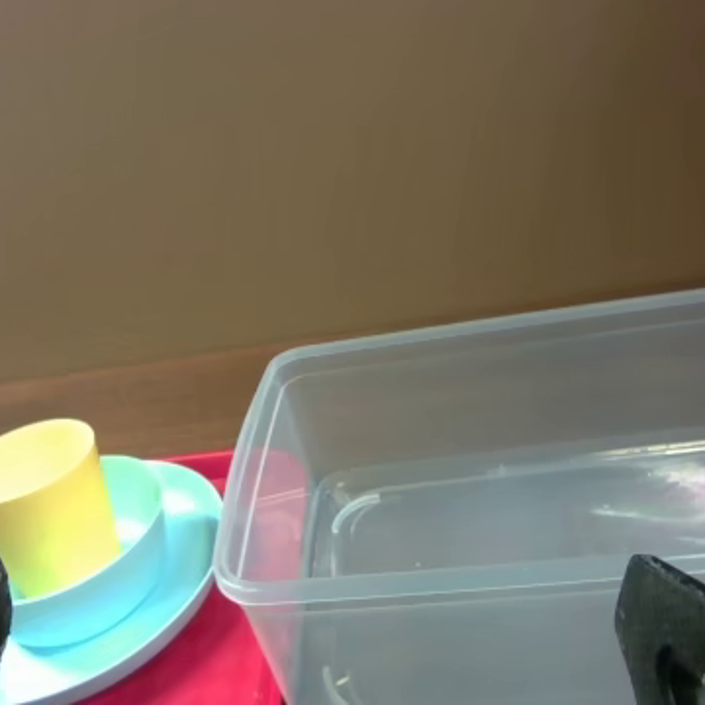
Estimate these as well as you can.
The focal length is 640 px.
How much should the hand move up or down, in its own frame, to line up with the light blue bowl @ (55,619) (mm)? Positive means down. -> 181
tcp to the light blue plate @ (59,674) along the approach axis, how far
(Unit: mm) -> 145
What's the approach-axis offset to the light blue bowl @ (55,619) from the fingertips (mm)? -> 157
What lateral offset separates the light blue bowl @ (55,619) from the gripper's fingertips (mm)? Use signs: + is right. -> -129
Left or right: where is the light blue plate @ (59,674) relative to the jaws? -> left
